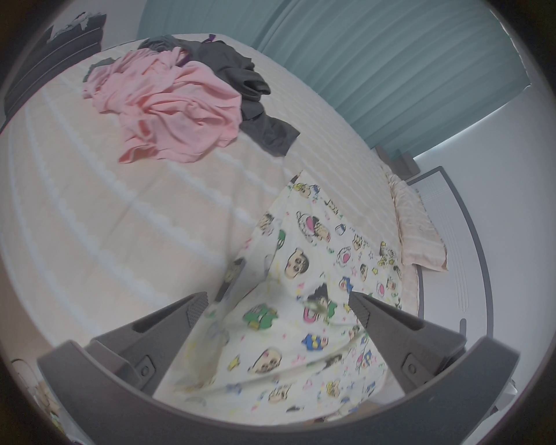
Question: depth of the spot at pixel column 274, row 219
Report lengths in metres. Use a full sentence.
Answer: The spot at pixel column 274, row 219 has a depth from the camera of 0.250 m.

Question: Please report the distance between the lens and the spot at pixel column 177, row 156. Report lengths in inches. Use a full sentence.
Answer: The estimated depth of the spot at pixel column 177, row 156 from the camera is 7.5 in.

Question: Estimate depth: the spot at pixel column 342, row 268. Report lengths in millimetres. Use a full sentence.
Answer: The spot at pixel column 342, row 268 appears at a camera distance of 301 mm.

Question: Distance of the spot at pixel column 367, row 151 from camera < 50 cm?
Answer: No.

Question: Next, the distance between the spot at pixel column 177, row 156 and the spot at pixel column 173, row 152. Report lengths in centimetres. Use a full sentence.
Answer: The distance separating the spot at pixel column 177, row 156 and the spot at pixel column 173, row 152 is roughly 0.9 cm.

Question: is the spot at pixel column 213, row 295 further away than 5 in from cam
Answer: Yes.

